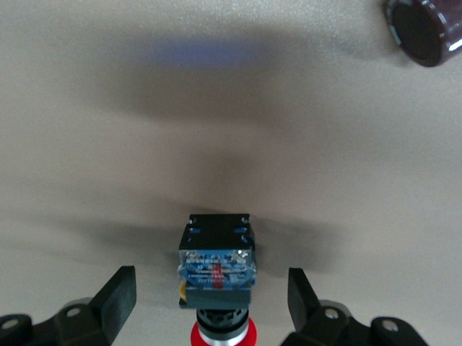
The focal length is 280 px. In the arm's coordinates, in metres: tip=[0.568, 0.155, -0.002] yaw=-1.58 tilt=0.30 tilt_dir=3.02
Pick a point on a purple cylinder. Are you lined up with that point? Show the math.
Purple cylinder: at (426, 27)
Going straight down, the gripper lands at: (214, 275)
Gap right in the picture ≈ 0.075 m
Gap up in the picture ≈ 0.128 m
Picture right, in the arm's axes = (cos(yaw), sin(yaw)) = (cos(-1.58), sin(-1.58)) = (-0.009, -1.000)
Picture up, in the arm's axes = (-sin(yaw), cos(yaw)) = (1.000, -0.009)
Move = gap right × picture right + gap up × picture up = 0.075 × (-0.009, -1.000) + 0.128 × (1.000, -0.009) = (0.127, -0.076) m
Target = tip + move = (0.568, 0.155) + (0.127, -0.076) = (0.695, 0.079) m
Distance to move = √(0.127² + (-0.076)²) = 0.148 m
Lined up (within 0.02 m)? 0.148 ≥ 0.02, so no
